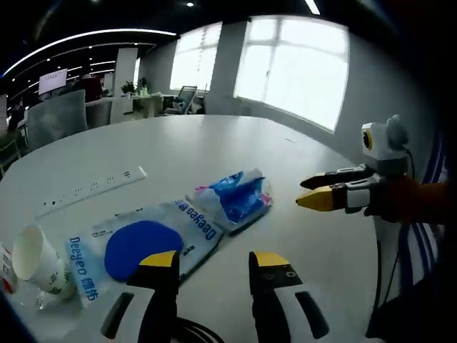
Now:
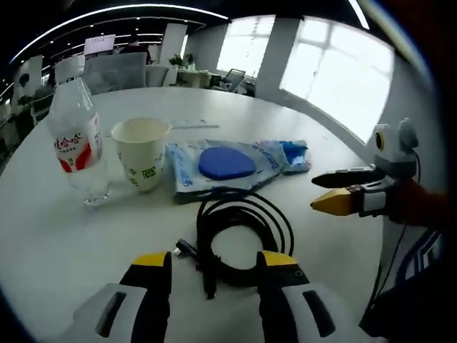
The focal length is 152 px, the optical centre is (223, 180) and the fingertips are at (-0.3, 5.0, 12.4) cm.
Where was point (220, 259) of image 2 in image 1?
out of view
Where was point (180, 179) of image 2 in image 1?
[84, 293]
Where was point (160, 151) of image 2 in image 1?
[54, 270]
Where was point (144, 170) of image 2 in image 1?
[50, 291]
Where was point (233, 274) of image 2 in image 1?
out of view
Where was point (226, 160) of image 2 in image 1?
[138, 244]
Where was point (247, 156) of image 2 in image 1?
[169, 229]
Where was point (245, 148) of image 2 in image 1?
[167, 214]
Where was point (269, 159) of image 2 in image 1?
[201, 226]
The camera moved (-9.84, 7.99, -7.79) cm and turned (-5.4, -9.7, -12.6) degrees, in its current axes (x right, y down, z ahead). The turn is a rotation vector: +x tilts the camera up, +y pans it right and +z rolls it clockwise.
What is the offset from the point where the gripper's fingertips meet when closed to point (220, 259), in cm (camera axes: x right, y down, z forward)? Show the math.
Same point in image 1: out of view, so can't triangulate
Depth by eye ≈ 14.3 cm
Right of the camera ≈ -0.3 cm
Down from the camera ≈ 8.2 cm
From the fingertips = (right, down, depth) - fingertips = (-0.3, 8.2, 14.3) - (-0.3, 5.0, 12.4) = (0.0, 3.2, 1.9) cm
Would closing now pinch that exact spot? no
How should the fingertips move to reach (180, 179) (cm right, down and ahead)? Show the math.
Same point in image 1: (84, 293)
Lens distortion: too large to triangulate
Depth by eye ≈ 19.7 cm
Right of the camera = (x - centre x) * depth / focal length = (180 - 223) * 19.7 / 152 = -5.6 cm
Down from the camera = (y - centre y) * depth / focal length = (179 - 180) * 19.7 / 152 = -0.1 cm
From the fingertips = (right, down, depth) - fingertips = (-5.6, -0.1, 19.7) - (-0.3, 5.0, 12.4) = (-5.3, -5.1, 7.3) cm
Would closing now pinch that exact spot? no
